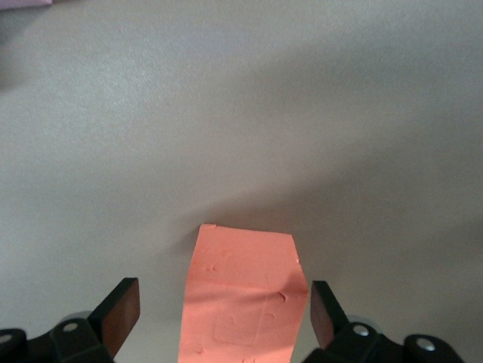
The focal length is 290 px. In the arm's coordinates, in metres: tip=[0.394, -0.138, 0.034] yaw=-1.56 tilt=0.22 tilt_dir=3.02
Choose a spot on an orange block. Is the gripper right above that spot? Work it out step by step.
Orange block: at (247, 291)
Spot straight below the gripper: (225, 295)
Offset right in the image ≈ 0.013 m
Offset up in the image ≈ 0.017 m
Image right, in the arm's axes = (cos(yaw), sin(yaw)) = (cos(-1.56), sin(-1.56)) = (0.011, -1.000)
Image up, in the arm's axes = (-sin(yaw), cos(yaw)) = (1.000, 0.011)
Move = offset right * image right + offset up * image up = 0.013 * (0.011, -1.000) + 0.017 * (1.000, 0.011) = (0.017, -0.013) m
Goal = tip + move = (0.394, -0.138) + (0.017, -0.013) = (0.411, -0.151) m
Length of the move = sqrt(0.017^2 + (-0.013)^2) = 0.021 m
Lined up (within 0.02 m)? 0.021 >= 0.02, so no
